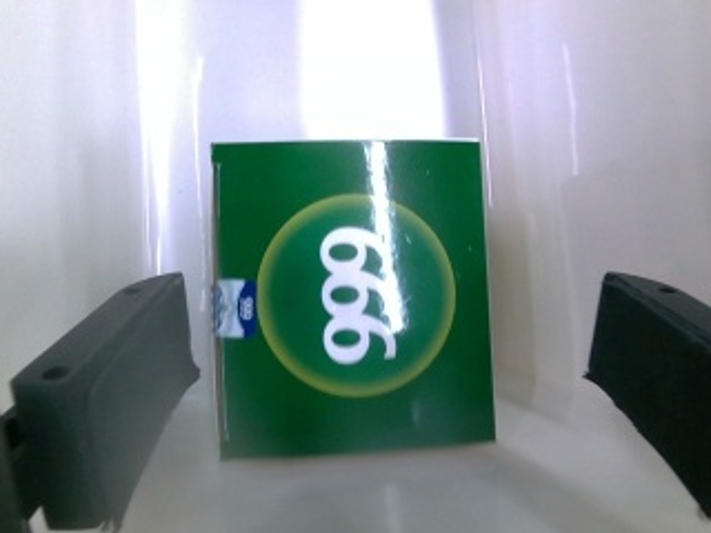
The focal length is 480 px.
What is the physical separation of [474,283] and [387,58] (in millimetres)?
139

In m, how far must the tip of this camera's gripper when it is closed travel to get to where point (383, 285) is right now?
0.020

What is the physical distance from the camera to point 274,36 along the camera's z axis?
225 mm

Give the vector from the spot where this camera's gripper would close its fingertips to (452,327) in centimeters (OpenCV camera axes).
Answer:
(2.0, 1.0, 2.1)

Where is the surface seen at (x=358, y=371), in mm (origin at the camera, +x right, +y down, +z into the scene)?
(1, 28, 130)

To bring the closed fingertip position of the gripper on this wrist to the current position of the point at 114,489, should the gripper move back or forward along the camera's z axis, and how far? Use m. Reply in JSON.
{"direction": "back", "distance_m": 0.043}

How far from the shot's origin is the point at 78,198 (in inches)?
8.23

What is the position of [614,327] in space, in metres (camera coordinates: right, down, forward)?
(0.049, 0.012, 0.091)

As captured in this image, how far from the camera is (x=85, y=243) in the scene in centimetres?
20.8

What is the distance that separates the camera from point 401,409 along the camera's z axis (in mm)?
131

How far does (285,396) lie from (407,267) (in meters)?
0.048

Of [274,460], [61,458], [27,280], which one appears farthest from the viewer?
[27,280]

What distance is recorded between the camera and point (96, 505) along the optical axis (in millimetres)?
67

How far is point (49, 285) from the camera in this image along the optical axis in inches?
8.07

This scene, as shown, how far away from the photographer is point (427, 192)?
136 millimetres

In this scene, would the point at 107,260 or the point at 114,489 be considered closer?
the point at 114,489

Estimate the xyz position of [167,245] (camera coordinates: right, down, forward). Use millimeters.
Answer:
(-83, -9, 213)

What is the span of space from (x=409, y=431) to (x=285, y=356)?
39 millimetres

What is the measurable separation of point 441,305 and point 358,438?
4.2 centimetres

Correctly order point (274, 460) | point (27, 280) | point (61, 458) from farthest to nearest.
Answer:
point (27, 280)
point (274, 460)
point (61, 458)

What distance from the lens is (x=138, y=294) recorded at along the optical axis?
8.6 centimetres

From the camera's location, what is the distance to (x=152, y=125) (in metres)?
0.216

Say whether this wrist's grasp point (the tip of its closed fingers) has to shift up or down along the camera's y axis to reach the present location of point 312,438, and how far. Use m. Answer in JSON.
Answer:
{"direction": "down", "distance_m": 0.040}

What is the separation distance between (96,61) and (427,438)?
212 millimetres

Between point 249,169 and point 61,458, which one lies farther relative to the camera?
point 249,169

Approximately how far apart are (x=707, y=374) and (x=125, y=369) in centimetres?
8.6
